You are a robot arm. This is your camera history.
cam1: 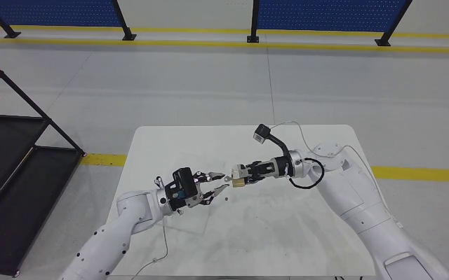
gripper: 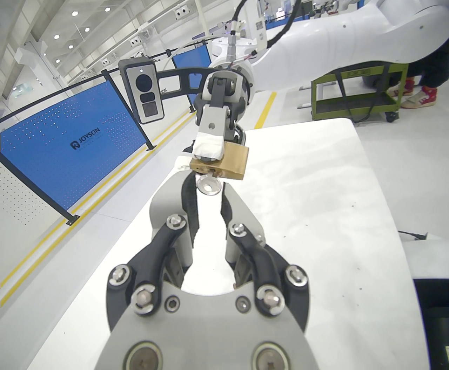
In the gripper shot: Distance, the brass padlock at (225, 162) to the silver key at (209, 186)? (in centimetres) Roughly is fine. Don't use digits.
Two centimetres

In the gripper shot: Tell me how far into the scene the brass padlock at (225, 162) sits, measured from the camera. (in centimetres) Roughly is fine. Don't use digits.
Thirteen centimetres

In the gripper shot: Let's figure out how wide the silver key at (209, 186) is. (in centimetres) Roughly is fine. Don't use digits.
Two centimetres

